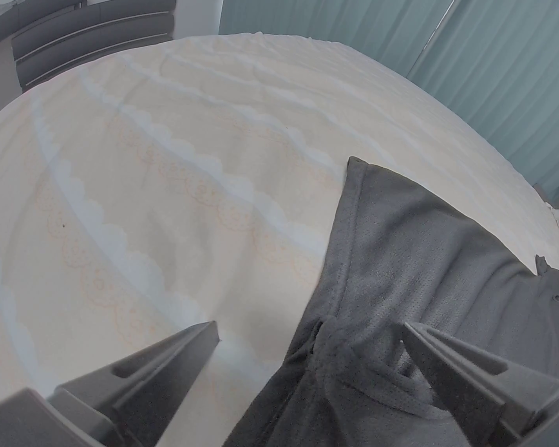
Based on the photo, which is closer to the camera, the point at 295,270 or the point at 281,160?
the point at 295,270

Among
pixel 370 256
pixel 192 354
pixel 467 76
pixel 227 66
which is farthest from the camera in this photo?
pixel 467 76

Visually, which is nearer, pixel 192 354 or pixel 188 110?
pixel 192 354

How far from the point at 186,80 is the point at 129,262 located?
0.790 ft

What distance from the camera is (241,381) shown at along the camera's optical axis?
7.6 cm

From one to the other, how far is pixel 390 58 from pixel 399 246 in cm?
151.0

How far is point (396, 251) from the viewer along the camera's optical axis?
126mm

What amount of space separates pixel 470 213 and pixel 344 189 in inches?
7.87

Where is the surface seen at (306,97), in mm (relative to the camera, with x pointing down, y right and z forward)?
(-165, 32, 239)

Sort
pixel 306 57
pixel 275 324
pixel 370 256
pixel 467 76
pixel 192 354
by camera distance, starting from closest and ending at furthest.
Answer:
pixel 192 354 < pixel 275 324 < pixel 370 256 < pixel 306 57 < pixel 467 76

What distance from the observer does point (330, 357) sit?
8.3cm

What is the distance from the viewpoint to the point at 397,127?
0.870ft

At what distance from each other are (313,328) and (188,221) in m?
0.089

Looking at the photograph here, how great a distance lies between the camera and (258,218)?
126 millimetres

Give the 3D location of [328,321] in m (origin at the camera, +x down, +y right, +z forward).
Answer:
(0.049, 0.023, 0.093)

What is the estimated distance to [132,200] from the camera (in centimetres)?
11.2

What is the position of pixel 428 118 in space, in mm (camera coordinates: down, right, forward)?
(-268, 361, 390)

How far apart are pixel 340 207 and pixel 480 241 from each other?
0.555 feet

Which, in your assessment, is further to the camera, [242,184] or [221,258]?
[242,184]

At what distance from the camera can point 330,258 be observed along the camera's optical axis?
116mm

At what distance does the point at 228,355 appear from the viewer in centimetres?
8.2

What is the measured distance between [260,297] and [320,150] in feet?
0.454

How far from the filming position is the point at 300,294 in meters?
0.105
